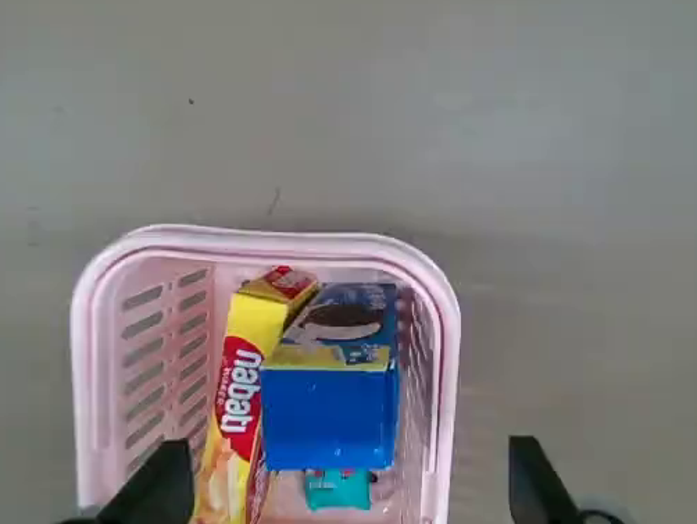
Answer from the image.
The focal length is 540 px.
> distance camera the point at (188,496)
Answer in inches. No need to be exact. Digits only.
6
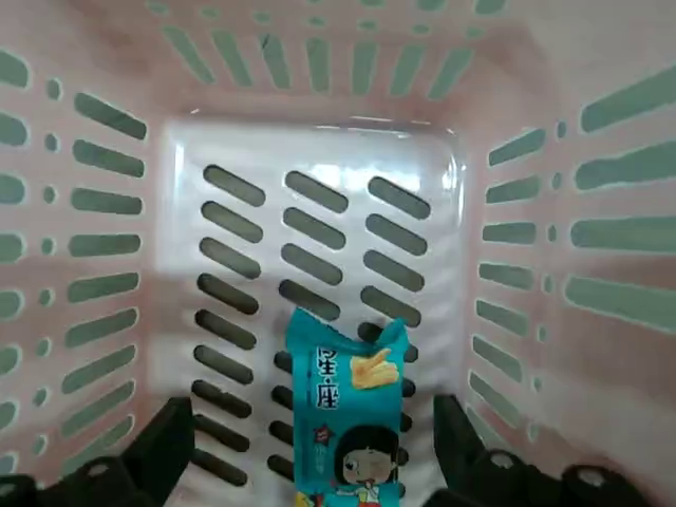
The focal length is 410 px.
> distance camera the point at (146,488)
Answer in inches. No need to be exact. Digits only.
4
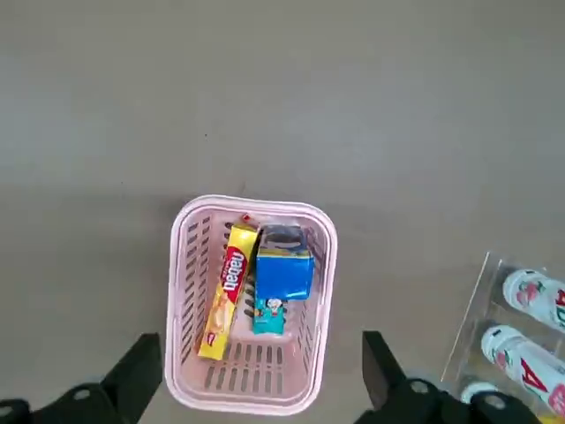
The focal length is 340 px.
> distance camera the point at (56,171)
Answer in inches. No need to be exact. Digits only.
21
